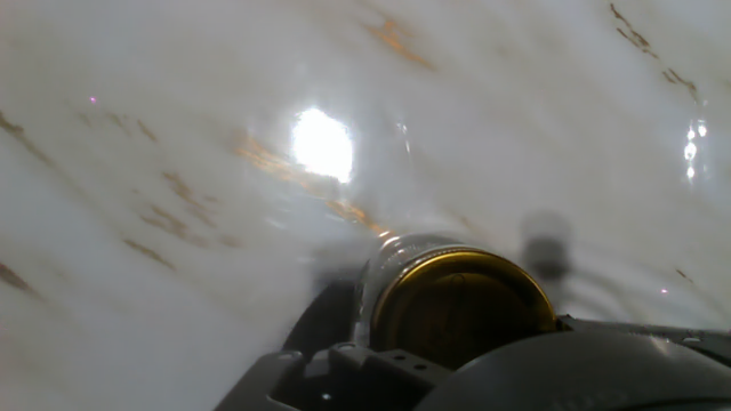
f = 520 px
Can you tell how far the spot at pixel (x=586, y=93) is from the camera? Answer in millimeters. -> 291
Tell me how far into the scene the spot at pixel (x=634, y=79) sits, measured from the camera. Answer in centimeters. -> 29.3
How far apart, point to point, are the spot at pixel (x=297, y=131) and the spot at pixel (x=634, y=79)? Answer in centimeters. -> 19.1
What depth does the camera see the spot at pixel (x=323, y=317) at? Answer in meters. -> 0.277
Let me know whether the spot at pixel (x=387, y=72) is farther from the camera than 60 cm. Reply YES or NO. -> NO
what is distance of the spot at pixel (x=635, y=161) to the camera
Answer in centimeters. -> 29.3
